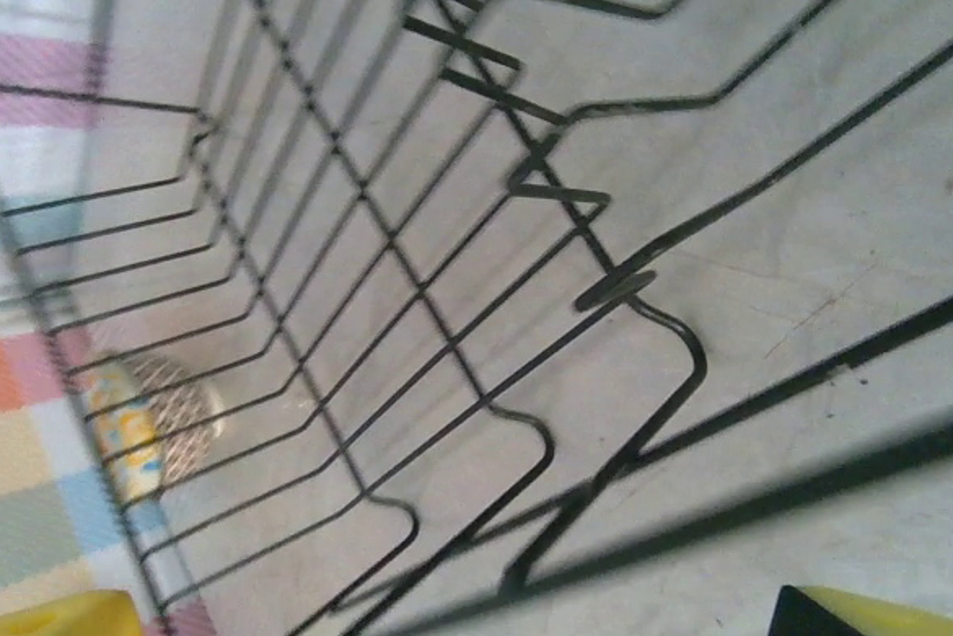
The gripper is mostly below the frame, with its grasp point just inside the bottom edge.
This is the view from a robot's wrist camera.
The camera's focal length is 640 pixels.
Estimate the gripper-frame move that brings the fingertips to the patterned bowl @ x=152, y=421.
The gripper should go 19.6 centimeters to the left, 13.7 centimeters down and 29.5 centimeters forward.
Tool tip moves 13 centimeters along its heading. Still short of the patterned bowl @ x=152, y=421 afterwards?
yep
